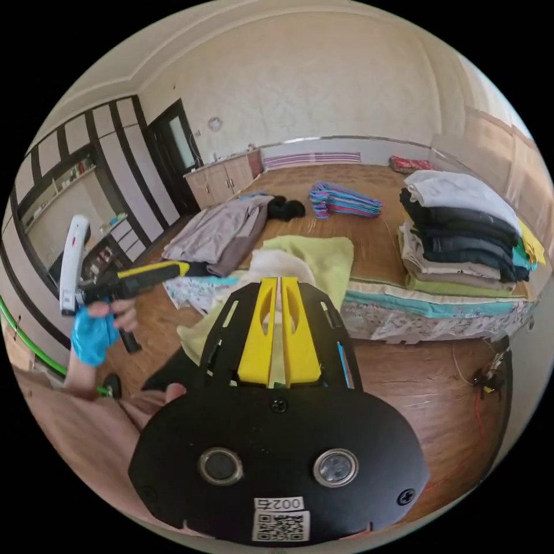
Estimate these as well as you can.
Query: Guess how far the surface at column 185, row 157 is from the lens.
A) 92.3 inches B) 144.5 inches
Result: A)
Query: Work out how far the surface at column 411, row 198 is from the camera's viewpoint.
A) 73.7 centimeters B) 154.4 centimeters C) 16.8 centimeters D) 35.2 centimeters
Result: D)
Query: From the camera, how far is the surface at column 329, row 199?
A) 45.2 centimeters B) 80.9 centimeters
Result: B)
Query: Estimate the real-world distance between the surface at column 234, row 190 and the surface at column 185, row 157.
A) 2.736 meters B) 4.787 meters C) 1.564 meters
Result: C)
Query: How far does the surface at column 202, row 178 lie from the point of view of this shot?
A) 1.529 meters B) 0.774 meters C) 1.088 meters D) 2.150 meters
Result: D)
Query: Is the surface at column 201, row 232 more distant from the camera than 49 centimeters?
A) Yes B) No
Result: A)
